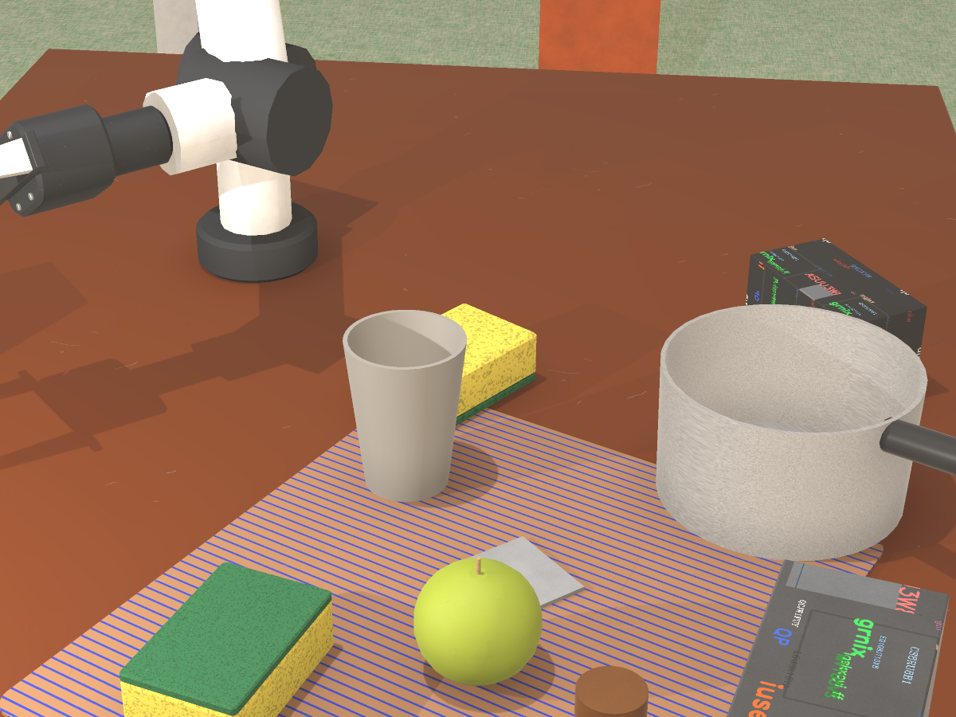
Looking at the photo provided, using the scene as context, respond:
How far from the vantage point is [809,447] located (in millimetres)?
1048

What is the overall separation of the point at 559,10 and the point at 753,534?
8.612ft

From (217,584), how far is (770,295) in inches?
19.81

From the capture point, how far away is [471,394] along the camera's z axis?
1230 millimetres

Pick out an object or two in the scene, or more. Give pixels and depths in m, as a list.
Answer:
- cup (405, 399): 1.096 m
- pot (793, 391): 1.217 m

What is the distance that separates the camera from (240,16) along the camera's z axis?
120.4cm

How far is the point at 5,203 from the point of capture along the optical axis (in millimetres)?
1560

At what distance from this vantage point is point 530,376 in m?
1.280

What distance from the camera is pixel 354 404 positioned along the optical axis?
44.29 inches

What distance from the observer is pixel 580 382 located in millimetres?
1290

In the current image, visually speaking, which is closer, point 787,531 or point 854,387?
point 787,531

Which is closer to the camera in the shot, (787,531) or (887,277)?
(787,531)

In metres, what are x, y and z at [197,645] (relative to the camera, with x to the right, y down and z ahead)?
(-0.154, 0.158, 0.952)

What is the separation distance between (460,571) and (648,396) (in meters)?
0.345

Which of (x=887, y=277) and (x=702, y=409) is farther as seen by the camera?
(x=887, y=277)

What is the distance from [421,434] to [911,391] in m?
0.321

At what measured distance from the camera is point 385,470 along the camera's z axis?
1.133 m

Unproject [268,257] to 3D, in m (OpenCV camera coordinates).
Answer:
(-0.171, -0.082, 1.414)
